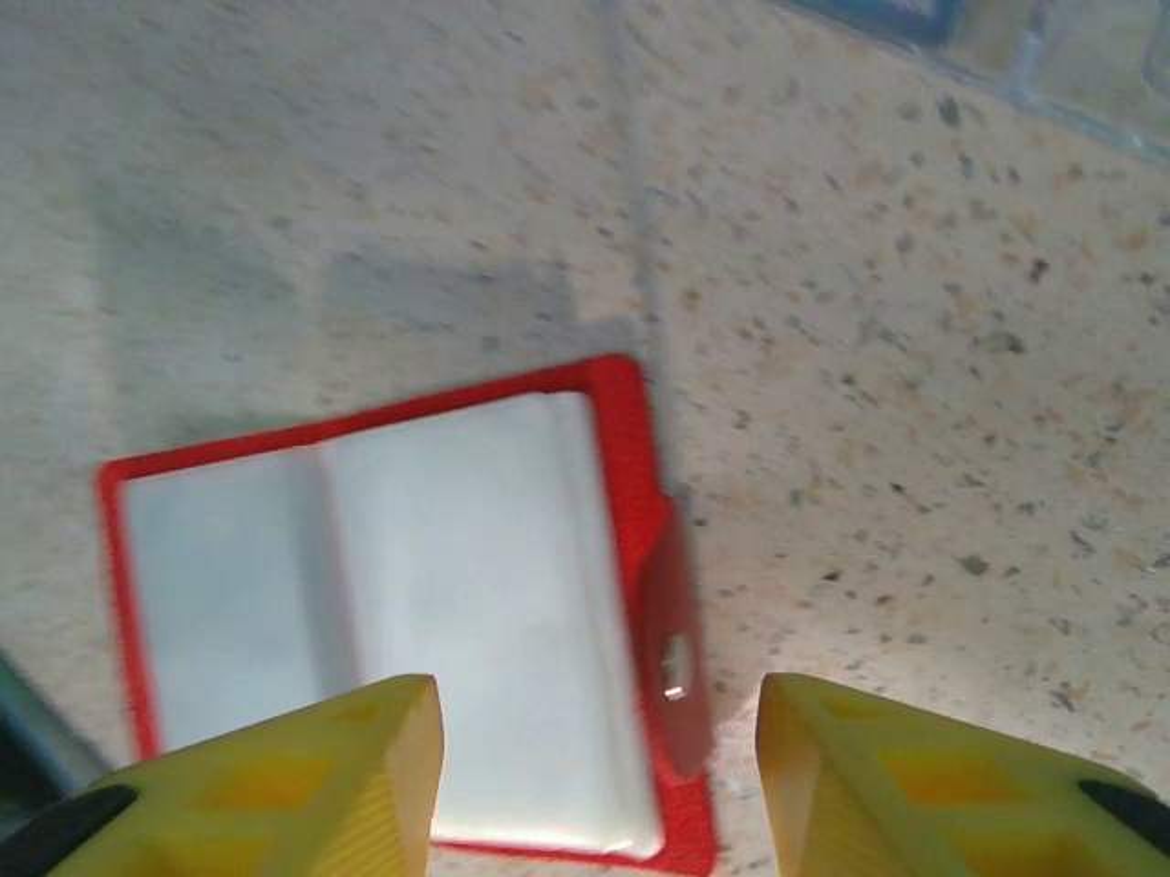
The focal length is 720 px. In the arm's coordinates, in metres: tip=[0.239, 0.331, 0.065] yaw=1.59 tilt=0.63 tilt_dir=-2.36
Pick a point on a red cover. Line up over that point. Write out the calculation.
Red cover: pixel (648, 534)
Going straight down, the gripper lands at: (717, 617)
Gap right in the image ≈ -0.013 m
Gap up in the image ≈ 0.016 m
Image right, in the arm's axes = (cos(yaw), sin(yaw)) = (cos(1.59), sin(1.59)) = (-0.019, 1.000)
Image up, in the arm's axes = (-sin(yaw), cos(yaw)) = (-1.000, -0.019)
Move = gap right × image right + gap up × image up = -0.013 × (-0.019, 1.000) + 0.016 × (-1.000, -0.019) = (-0.016, -0.013) m
Target = tip + move = (0.239, 0.331) + (-0.016, -0.013) = (0.223, 0.318) m
Length of the move = √((-0.016)² + (-0.013)²) = 0.021 m
Lined up before the move (within 0.02 m)? 0.021 ≥ 0.02, so no
